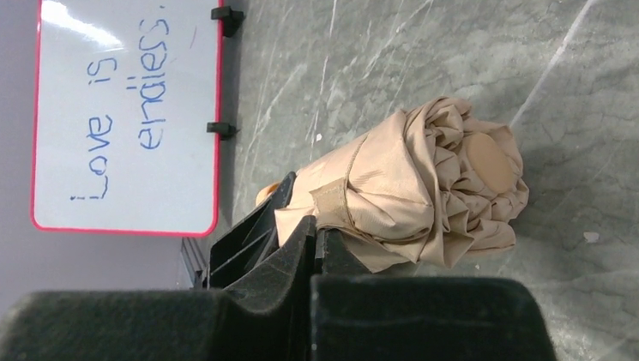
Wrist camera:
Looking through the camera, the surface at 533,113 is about 138 millimetres away.
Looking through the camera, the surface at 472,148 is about 123 millimetres away.
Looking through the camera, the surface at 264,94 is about 407 millimetres away.
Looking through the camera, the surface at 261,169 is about 406 millimetres away.
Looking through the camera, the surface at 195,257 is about 685 millimetres away.
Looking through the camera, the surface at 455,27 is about 175 millimetres away.
